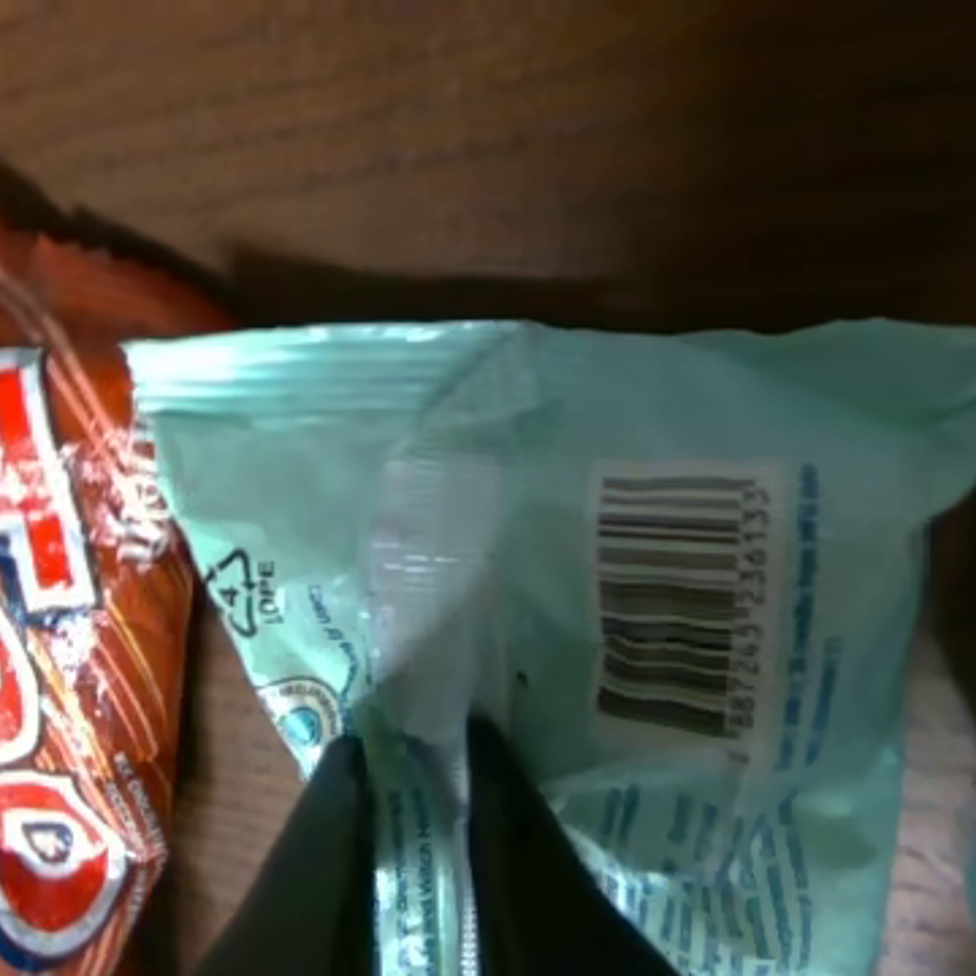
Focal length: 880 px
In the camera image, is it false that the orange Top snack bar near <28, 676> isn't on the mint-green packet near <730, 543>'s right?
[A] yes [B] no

B

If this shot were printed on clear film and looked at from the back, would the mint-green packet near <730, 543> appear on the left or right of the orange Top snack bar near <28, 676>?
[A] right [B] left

B

